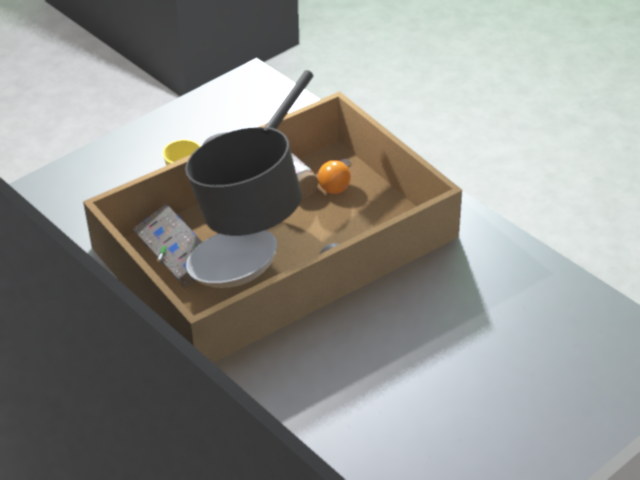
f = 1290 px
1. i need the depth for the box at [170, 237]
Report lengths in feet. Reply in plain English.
The camera is 8.1 feet from the box at [170, 237].
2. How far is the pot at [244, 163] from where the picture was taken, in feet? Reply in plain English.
Approximately 8.3 feet.
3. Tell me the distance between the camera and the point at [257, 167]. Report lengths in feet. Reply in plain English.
8.3 feet, roughly.
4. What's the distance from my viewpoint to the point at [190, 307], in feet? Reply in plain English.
That's 7.8 feet.
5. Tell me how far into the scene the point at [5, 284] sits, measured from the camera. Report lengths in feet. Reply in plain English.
The depth is 7.7 feet.
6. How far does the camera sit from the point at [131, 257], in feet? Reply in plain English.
7.6 feet.
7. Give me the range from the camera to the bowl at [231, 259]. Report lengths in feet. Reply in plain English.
It's roughly 7.9 feet from the lens.
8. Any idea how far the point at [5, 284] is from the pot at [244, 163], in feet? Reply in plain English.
The distance is about 1.7 feet.
